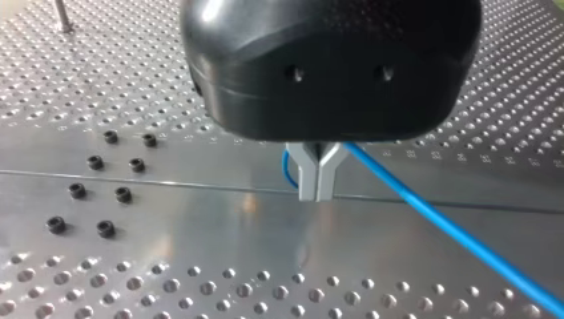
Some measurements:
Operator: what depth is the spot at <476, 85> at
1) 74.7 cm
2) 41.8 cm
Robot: 2) 41.8 cm
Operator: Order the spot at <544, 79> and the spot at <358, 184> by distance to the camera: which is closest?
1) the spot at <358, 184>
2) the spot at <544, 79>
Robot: 1) the spot at <358, 184>
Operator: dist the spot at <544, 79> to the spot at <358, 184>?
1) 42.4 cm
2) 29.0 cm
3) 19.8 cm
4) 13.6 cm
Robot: 2) 29.0 cm
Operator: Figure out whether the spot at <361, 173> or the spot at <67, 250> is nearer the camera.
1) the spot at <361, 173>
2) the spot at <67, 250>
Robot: 2) the spot at <67, 250>
